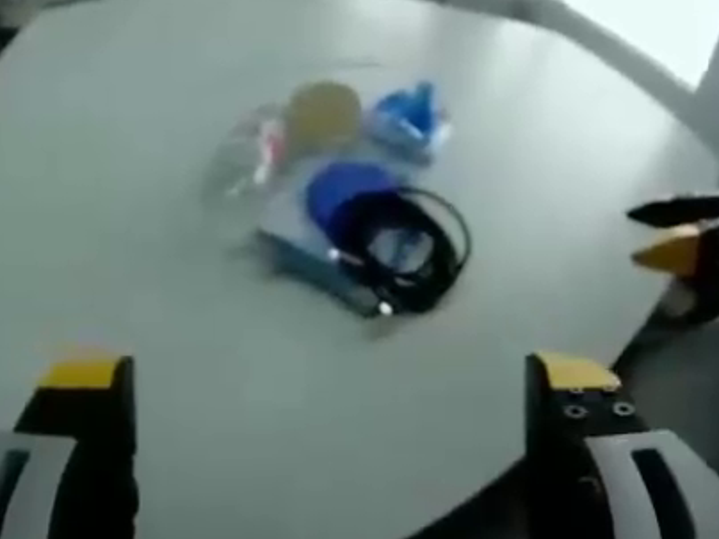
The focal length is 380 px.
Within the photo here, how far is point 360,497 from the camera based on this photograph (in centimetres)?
19.8

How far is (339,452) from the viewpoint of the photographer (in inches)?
8.37

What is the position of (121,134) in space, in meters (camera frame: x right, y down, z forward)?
(-0.258, -0.139, 0.332)

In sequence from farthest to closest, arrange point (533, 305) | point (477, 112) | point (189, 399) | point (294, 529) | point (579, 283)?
point (477, 112)
point (579, 283)
point (533, 305)
point (189, 399)
point (294, 529)

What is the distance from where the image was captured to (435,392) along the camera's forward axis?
0.827 feet

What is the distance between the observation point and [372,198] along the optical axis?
12.91 inches

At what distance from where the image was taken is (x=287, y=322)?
0.26 m

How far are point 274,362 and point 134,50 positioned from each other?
0.56m

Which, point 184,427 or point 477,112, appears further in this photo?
point 477,112

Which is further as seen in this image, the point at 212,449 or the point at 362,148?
the point at 362,148

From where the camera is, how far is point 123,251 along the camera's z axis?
25.4 cm

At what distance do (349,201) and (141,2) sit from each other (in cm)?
81.8

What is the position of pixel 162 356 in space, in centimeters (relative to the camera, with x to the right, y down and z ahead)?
(-12.5, 6.1, 21.8)

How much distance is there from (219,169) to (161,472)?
270 mm

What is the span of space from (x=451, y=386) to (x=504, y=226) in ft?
0.65

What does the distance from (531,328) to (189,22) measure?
2.507 ft

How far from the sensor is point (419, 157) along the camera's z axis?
0.39 m

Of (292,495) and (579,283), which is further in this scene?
(579,283)

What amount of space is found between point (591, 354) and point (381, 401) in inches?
8.21

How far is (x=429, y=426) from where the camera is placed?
0.24 meters

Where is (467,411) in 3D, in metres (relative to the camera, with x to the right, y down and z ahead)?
(0.076, 0.102, 0.247)

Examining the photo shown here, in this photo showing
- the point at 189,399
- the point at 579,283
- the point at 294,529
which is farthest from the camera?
the point at 579,283

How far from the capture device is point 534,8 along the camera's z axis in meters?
1.97
